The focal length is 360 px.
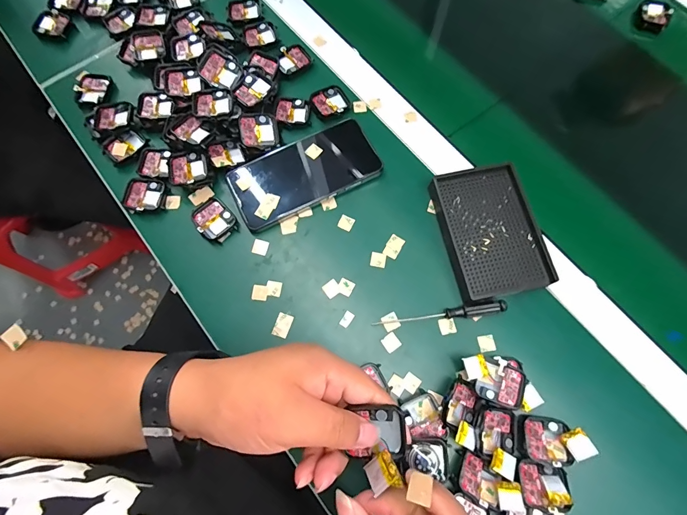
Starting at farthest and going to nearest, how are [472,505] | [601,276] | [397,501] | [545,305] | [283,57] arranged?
[283,57] → [601,276] → [545,305] → [472,505] → [397,501]

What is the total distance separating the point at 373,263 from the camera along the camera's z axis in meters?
0.379

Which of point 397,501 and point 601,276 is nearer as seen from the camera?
point 397,501

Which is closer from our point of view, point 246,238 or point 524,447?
point 524,447

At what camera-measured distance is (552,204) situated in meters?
0.429

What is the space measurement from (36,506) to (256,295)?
21.5 cm

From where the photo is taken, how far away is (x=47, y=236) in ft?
3.642

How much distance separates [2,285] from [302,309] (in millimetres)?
1239

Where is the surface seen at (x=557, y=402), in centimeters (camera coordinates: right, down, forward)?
(20.0, 13.6, 33.6)

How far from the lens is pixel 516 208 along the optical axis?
0.382 metres

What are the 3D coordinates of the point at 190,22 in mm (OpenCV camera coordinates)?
(-191, -293, 448)

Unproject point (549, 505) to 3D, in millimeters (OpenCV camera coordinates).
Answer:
(171, 207, 300)

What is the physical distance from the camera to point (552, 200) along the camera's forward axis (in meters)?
0.428

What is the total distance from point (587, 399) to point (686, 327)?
0.141 metres

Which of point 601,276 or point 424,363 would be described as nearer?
point 424,363

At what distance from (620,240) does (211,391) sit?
17.32 inches

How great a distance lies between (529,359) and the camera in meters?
0.349

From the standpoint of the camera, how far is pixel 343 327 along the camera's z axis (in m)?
0.361

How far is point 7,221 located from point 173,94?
2.090 ft

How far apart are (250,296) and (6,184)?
585 mm

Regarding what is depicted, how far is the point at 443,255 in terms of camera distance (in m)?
0.382

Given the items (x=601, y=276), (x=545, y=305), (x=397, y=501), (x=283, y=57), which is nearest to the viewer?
(x=397, y=501)

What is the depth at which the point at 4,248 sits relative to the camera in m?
0.836
